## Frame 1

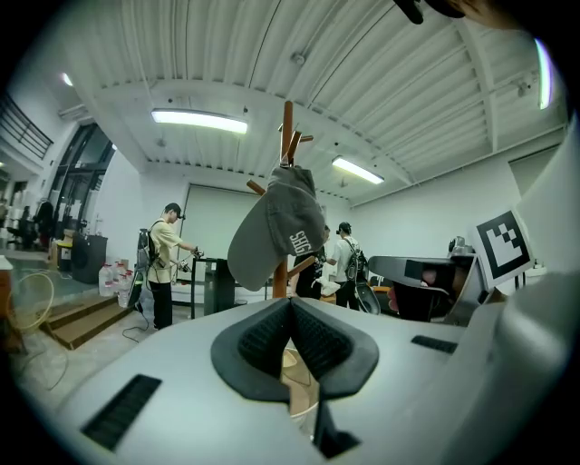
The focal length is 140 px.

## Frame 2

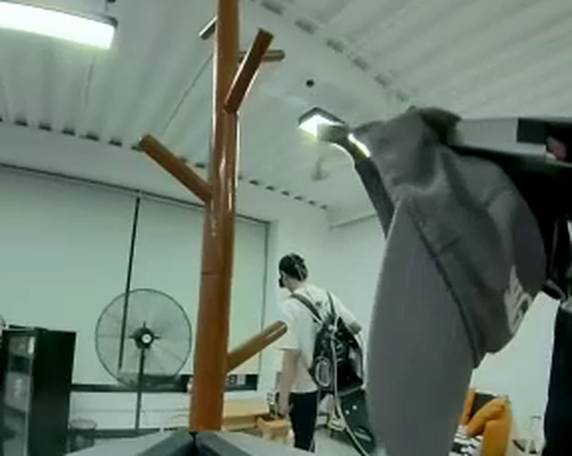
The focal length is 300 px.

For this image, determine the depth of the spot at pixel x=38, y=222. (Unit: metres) Estimated at 2.74 m.
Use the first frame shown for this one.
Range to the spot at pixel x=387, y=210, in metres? It's roughly 3.66 m from the lens.
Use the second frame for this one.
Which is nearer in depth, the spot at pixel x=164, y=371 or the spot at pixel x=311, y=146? The spot at pixel x=164, y=371, by the look of it.
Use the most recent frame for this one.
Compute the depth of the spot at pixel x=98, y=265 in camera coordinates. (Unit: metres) It's roughly 3.09 m from the lens.
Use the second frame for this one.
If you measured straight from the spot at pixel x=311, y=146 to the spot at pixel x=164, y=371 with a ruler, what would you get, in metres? They're about 2.95 m apart.
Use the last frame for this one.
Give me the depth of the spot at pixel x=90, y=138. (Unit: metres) Estimated at 3.09 m.
